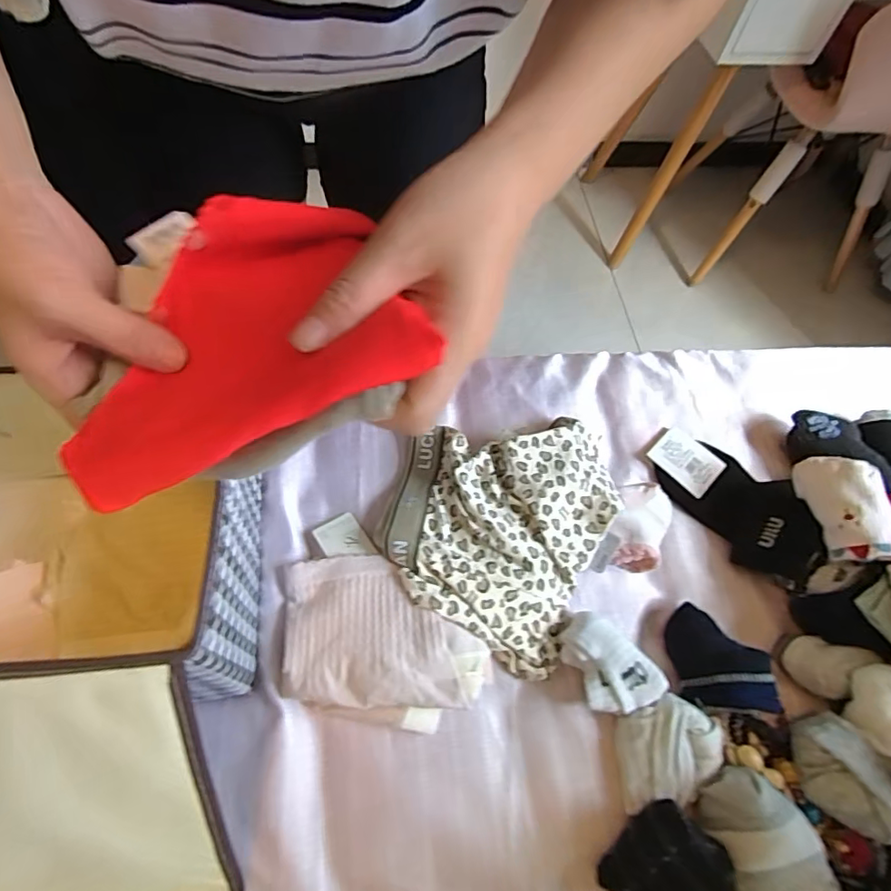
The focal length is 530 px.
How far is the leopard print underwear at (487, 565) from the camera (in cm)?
45.0
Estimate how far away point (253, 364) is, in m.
0.190
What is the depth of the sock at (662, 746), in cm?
38.5
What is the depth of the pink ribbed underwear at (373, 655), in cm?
40.6
